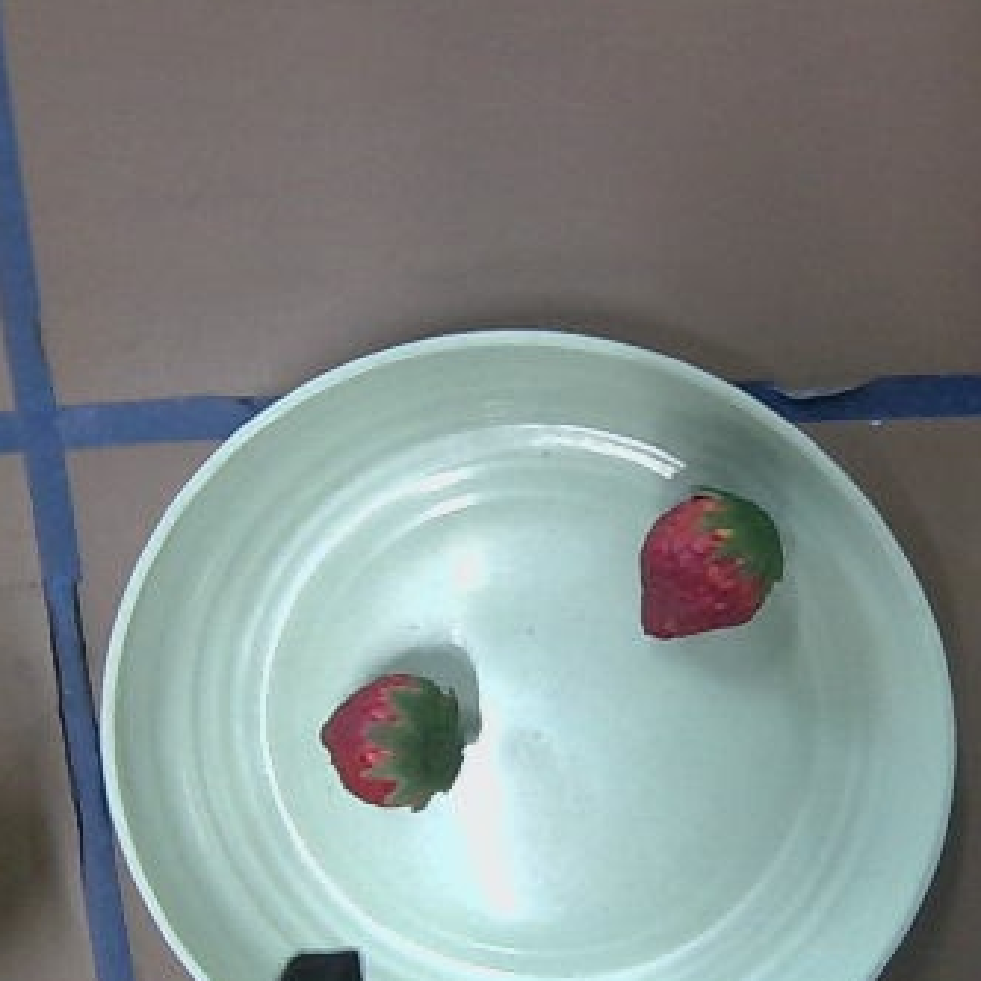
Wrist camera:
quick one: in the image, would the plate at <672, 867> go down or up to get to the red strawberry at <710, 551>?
up
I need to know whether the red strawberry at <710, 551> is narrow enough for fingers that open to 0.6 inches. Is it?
No.
